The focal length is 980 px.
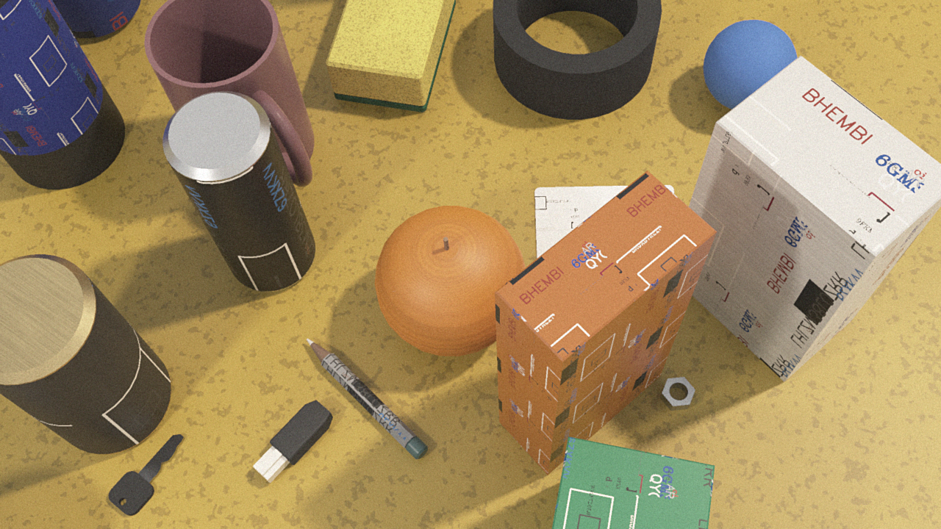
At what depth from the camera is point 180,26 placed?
1.850 ft

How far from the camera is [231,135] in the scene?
477mm

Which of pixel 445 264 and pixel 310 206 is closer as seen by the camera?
pixel 445 264

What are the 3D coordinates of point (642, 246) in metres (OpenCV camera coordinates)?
(0.070, -0.007, 0.399)

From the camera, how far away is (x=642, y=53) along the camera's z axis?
0.601 m

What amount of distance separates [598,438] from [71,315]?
27.8 cm

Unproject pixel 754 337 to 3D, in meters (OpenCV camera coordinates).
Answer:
(0.158, 0.041, 0.545)

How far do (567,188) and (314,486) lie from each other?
0.772 ft

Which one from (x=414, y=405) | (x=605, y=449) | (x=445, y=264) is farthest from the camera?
(x=414, y=405)

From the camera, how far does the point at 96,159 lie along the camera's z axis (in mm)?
619

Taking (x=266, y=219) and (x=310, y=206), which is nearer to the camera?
(x=266, y=219)

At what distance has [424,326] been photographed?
1.680 feet

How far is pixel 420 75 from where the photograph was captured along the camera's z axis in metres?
0.610

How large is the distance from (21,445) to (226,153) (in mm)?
219

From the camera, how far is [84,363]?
0.456 metres

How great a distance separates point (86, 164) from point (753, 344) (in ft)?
1.376

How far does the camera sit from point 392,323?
527mm

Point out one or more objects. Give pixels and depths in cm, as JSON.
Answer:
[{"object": "pencil", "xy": [370, 402], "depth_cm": 54.5}]
